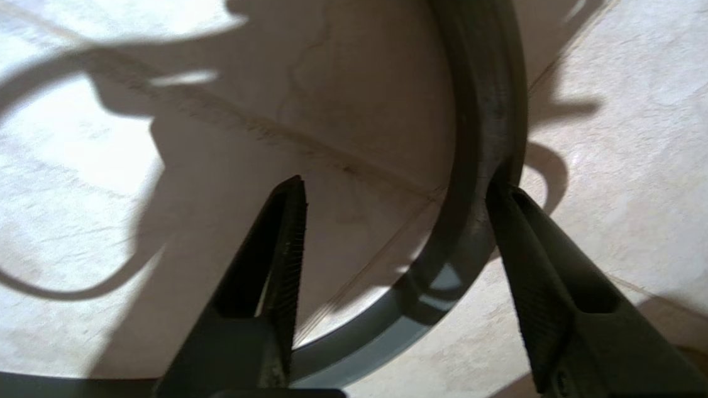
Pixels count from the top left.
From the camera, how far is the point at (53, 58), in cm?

9.9cm

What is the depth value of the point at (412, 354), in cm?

22.4cm

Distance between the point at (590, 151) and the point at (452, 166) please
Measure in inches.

2.2in

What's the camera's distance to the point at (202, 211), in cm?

13.8cm

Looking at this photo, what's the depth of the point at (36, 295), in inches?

5.9in

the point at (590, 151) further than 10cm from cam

yes

